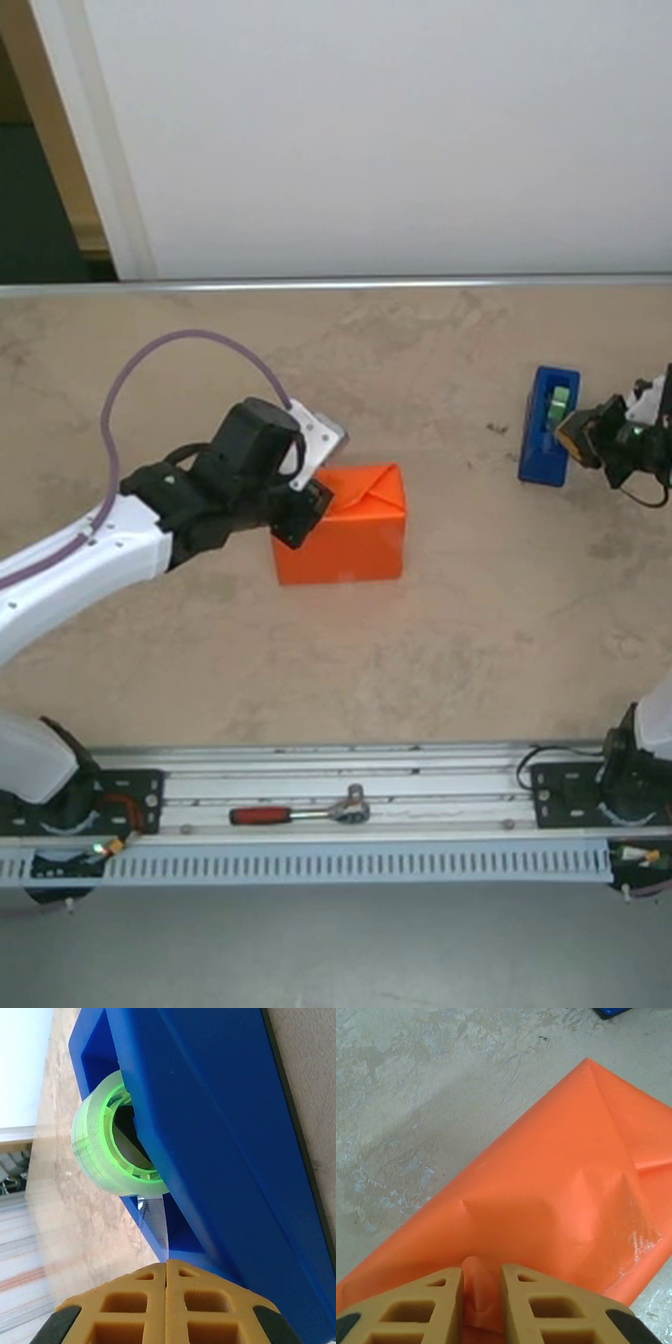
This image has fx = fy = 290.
- How far are the fingers' ends from the paper near (556, 1196)?
- 3.5 cm
